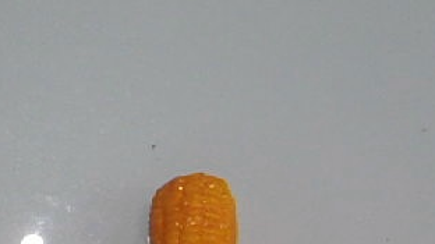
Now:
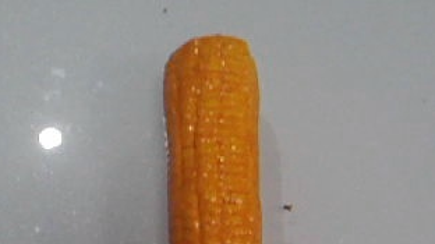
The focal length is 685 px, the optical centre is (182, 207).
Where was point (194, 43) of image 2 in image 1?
[179, 181]
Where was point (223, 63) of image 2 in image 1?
[205, 201]
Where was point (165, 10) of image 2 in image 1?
[153, 148]
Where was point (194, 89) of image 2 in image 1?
[177, 224]
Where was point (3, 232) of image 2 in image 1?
out of view
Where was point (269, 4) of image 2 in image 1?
[248, 147]
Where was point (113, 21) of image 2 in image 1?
[105, 156]
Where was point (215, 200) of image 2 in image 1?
out of view
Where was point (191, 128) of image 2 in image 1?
out of view
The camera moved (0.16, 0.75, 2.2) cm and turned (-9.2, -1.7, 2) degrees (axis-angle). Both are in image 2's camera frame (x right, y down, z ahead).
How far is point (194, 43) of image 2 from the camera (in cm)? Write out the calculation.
Match in image 1: (179, 181)
Lens distortion: small
Corrected for the turn = (179, 181) rotated by (9.2, 1.7, -2) degrees = (197, 69)
Parallax in y = 69 - 43 = 26 px
Pixels from centre = 69 - 207 = -138 px
Depth = (focal length * move down - pixels from centre * move ahead) / parallax = (685 * 0.75 - (-138) * 2.2) / 26 = (513.75 - (-303.6)) / 26 = 817.35 / 26 = 31.4 cm
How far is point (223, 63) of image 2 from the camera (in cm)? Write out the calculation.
Match in image 1: (205, 201)
Lens distortion: small
Corrected for the turn = (205, 201) rotated by (9.2, 1.7, -2) degrees = (224, 89)
Parallax in y = 89 - 63 = 26 px
Pixels from centre = 89 - 207 = -118 px
Depth = (focal length * move down - pixels from centre * move ahead) / parallax = (685 * 0.75 - (-118) * 2.2) / 26 = (513.75 - (-259.6)) / 26 = 773.35 / 26 = 29.7 cm
